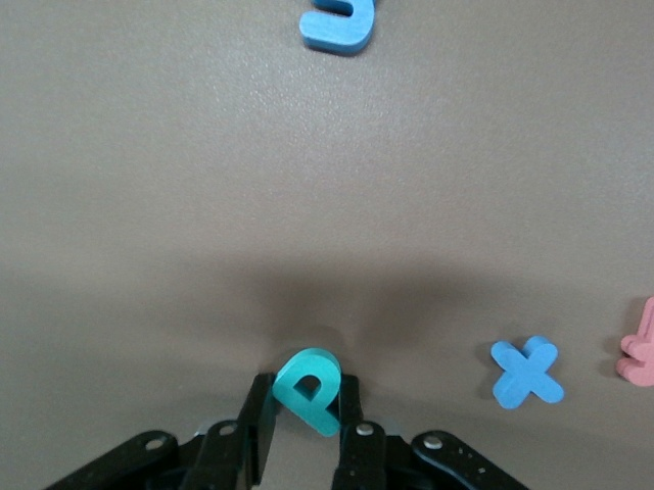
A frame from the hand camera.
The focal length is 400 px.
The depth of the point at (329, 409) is 15.0 cm.
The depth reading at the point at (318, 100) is 14.1 cm.
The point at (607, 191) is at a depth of 14.3 cm.
